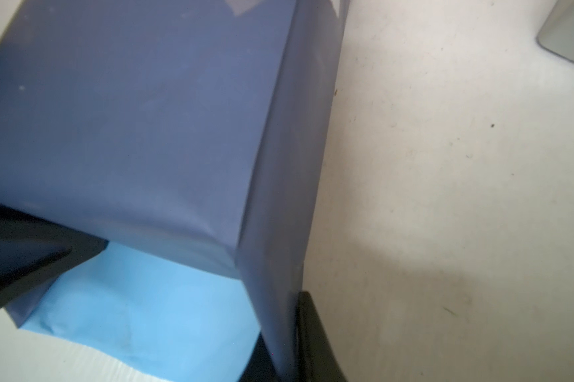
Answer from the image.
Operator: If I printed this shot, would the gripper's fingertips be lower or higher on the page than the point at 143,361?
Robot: higher
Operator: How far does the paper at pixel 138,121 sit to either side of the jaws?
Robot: left: 4.4cm
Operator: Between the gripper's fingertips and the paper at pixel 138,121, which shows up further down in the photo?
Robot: the gripper's fingertips
